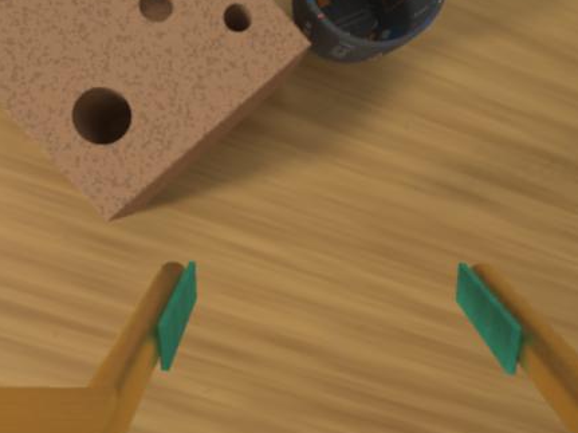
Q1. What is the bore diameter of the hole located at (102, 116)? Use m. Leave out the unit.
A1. 0.016

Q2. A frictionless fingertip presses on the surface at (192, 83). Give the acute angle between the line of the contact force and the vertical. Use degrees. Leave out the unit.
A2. 0

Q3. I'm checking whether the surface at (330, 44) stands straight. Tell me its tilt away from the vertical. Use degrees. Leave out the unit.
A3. 3

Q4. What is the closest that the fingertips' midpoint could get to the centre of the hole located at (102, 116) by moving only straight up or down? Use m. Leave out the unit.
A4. 0.074

